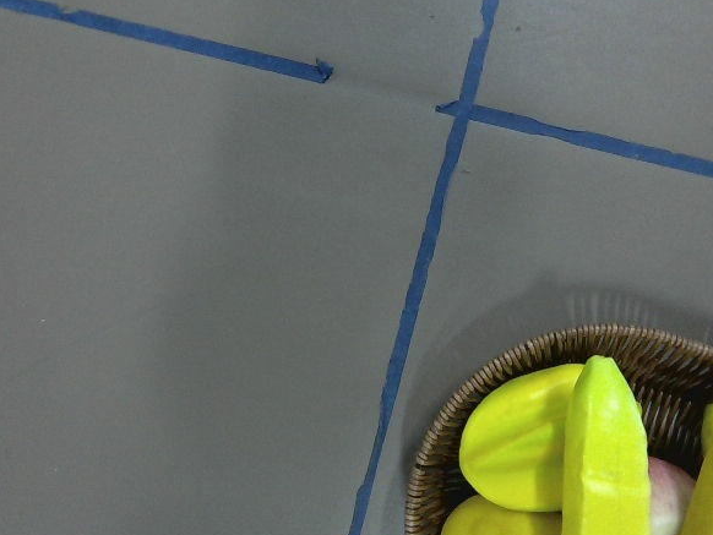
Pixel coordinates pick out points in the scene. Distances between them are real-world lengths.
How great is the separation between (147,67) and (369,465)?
0.295 m

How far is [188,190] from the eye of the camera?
0.370 meters

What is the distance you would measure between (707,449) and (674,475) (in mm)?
26

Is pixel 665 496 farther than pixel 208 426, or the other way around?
pixel 208 426

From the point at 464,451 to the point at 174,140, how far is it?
262mm

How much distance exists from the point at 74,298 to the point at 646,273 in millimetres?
370

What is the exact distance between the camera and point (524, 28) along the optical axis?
354 millimetres

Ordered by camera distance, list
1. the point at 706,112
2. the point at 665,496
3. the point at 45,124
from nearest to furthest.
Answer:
the point at 665,496, the point at 706,112, the point at 45,124

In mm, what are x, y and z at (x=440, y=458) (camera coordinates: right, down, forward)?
(50, 113, 333)

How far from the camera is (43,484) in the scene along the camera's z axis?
0.383 meters

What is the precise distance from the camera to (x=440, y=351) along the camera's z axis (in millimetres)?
363

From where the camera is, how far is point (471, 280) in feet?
1.183

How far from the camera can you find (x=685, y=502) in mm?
290

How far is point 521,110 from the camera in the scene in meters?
0.355

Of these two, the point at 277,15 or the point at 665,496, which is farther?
the point at 277,15

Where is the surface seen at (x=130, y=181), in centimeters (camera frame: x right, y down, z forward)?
(-14.7, -5.6, 37.2)

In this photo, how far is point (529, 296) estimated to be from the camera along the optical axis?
35.9 centimetres

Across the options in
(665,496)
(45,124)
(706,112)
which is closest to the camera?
(665,496)

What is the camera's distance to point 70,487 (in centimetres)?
38.2

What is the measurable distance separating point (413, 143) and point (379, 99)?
0.036 metres

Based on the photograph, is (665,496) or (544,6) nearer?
(665,496)

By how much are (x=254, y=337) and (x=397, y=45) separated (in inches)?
8.20

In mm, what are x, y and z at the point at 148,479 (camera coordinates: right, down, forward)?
(-137, 140, 379)
